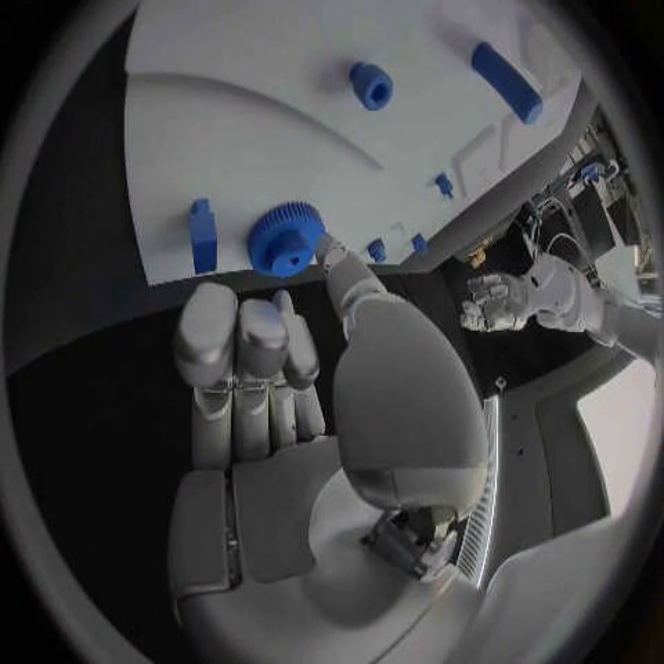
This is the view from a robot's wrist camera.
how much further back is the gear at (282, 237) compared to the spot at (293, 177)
0.020 m

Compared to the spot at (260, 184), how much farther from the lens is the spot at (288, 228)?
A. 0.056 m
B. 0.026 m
B.

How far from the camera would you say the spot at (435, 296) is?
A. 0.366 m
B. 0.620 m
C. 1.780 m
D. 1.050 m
C.

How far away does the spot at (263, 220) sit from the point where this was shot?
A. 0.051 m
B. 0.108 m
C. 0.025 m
B.

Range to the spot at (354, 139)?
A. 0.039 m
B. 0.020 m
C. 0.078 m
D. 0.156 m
C.

